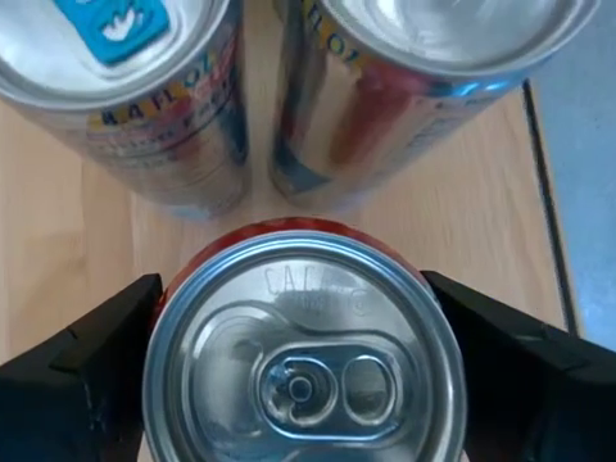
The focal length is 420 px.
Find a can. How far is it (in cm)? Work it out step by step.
Location: (303, 363)
Endpoints: (152, 340), (454, 340)
Size in the image = 454 - 152 = 302 px
Real size ≈ 5.3 cm
Distance from the camera = focal length × real size / size in the image = 420 × 5.3 / 302 = 7.4 cm
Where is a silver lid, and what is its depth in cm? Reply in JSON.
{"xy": [23, 44], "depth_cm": 6.7}
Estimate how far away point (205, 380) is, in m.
0.070
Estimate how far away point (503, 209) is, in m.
0.197
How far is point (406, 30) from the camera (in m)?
0.066
